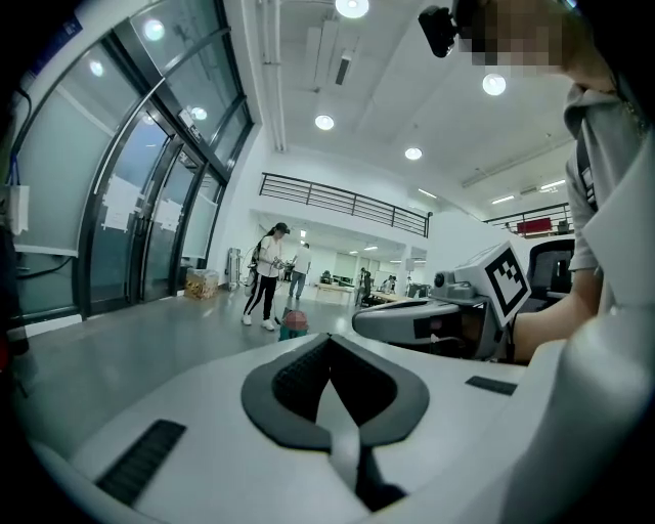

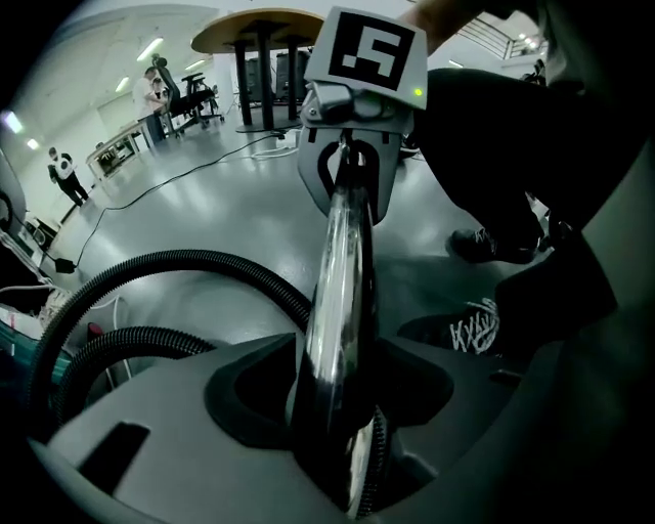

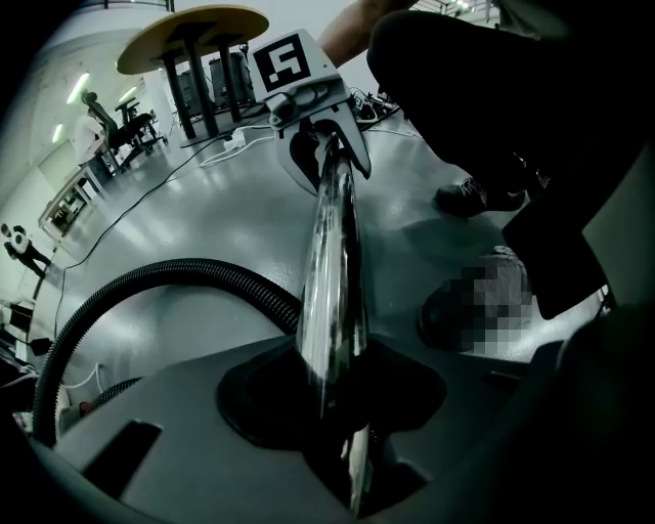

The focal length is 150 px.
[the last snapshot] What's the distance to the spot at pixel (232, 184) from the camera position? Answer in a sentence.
The scene depth at the spot at pixel (232, 184) is 0.4 meters.
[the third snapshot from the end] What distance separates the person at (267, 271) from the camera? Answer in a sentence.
From where the picture was taken, the person at (267, 271) is about 2.1 meters away.
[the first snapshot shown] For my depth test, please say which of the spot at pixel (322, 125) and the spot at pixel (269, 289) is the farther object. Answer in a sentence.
Of the spot at pixel (322, 125) and the spot at pixel (269, 289), the more remote from the camera is the spot at pixel (322, 125).
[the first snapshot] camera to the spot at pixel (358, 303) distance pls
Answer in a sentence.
The camera is separated from the spot at pixel (358, 303) by 5.2 meters.
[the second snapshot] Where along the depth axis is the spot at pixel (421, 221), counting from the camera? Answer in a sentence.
From where the picture was taken, the spot at pixel (421, 221) is about 0.4 meters away.
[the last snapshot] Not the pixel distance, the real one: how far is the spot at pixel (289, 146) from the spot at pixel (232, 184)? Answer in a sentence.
The distance from the spot at pixel (289, 146) to the spot at pixel (232, 184) is 0.3 meters.
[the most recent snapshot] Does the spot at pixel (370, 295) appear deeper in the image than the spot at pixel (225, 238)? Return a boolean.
false
